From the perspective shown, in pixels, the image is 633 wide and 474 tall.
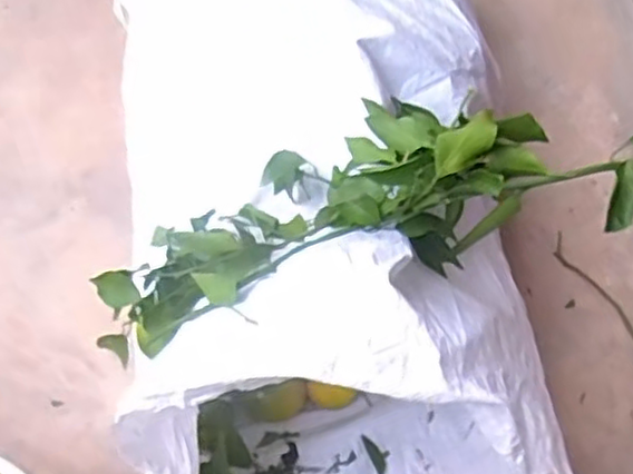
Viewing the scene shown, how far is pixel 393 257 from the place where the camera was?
1.885 feet

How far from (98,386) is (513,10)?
79.5 cm

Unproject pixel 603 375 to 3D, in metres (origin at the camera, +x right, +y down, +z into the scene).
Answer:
(0.297, 0.144, 0.802)

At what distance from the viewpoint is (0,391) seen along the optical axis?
2.823ft

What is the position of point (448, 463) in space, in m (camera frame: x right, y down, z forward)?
(0.129, 0.222, 0.763)

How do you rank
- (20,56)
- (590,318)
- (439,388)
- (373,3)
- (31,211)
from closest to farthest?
(439,388), (373,3), (590,318), (31,211), (20,56)

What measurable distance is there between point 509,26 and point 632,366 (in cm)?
57.0

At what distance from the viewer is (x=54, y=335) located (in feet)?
2.95

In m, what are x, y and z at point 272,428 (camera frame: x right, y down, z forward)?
(-0.045, 0.198, 0.806)

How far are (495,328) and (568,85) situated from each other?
20.93 inches

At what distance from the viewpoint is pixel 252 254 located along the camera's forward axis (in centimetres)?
62.8

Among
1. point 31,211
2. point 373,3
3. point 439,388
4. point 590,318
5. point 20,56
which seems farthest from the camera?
point 20,56

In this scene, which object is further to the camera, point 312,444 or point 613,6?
point 613,6

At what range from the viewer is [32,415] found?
2.754 feet

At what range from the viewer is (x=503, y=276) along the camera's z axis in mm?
708

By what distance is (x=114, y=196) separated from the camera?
999 millimetres

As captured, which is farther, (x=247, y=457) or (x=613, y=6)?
(x=613, y=6)

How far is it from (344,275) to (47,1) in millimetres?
920

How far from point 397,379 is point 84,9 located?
3.082 feet

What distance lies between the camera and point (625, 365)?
2.633 ft

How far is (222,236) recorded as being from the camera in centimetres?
65.0

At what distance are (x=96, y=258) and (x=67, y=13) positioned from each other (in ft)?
1.58

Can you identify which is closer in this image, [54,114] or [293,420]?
[293,420]
